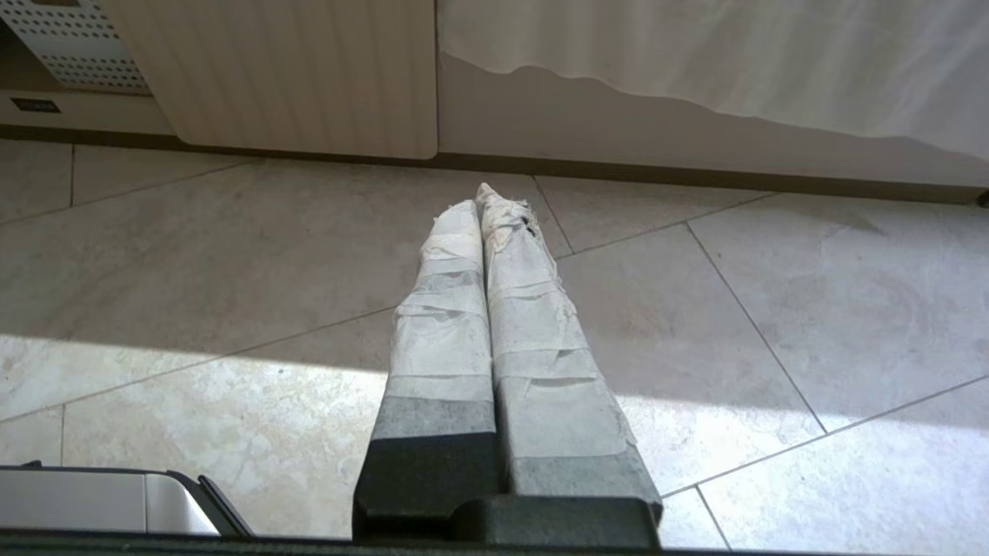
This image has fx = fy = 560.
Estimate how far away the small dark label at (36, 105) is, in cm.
92.9
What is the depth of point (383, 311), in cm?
79.5
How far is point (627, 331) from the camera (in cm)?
76.5
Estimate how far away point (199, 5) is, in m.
0.670
